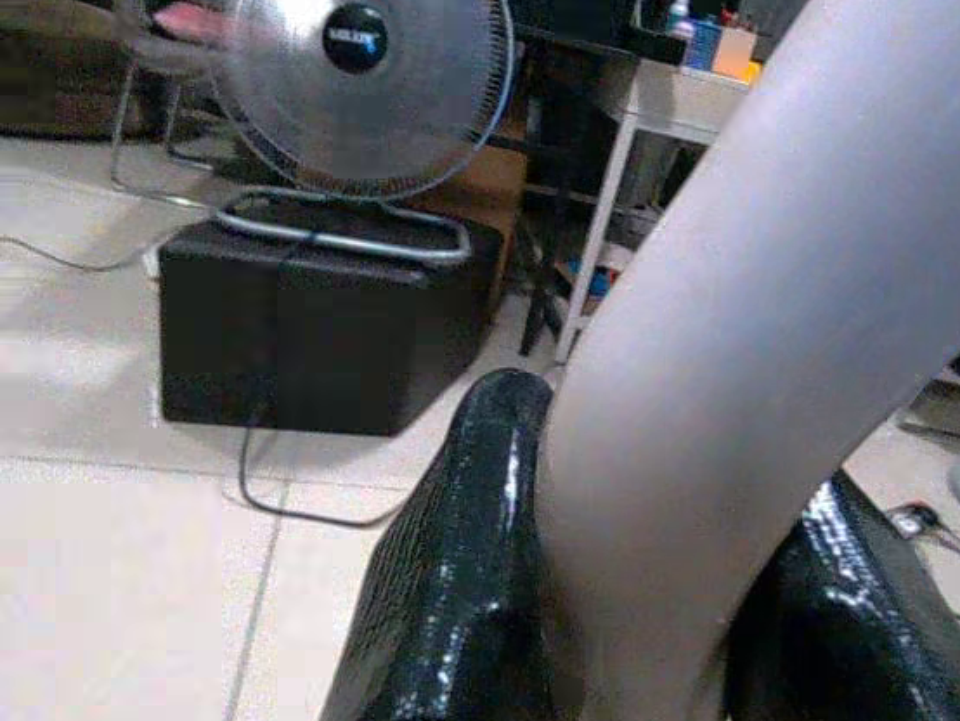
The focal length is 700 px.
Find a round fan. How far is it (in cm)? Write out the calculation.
Position in the image: (364, 58)
Endpoints: (212, 64), (510, 64)
Size in the image = 510 - 212 = 298 px
Real size ≈ 40.3 cm
Distance from the camera = focal length × real size / size in the image = 700 × 40.3 / 298 = 94.7 cm
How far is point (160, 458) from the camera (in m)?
0.958
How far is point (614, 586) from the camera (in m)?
0.061
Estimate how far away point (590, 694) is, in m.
0.066
